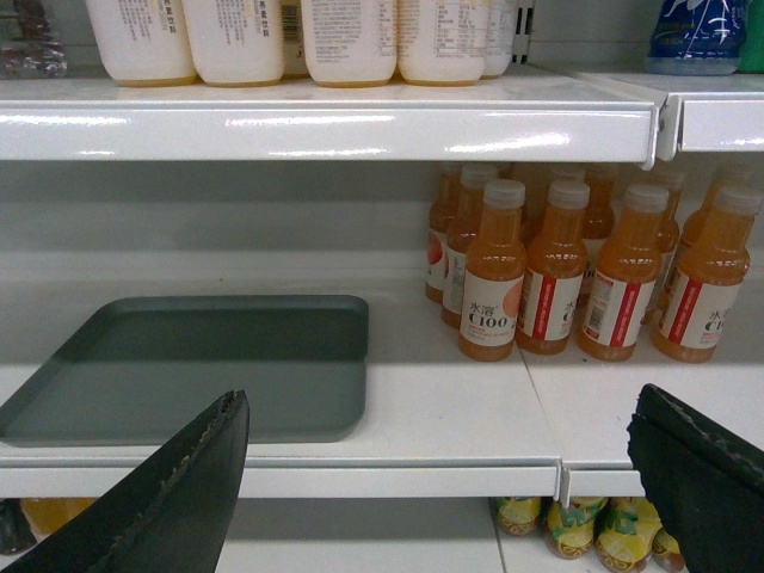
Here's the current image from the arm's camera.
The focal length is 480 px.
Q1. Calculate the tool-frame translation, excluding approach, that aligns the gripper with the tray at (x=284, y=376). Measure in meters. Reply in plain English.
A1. It's 0.129 m left and 0.260 m down in the gripper's frame.

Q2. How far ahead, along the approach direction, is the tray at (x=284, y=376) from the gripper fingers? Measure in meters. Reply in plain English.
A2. About 0.316 m.

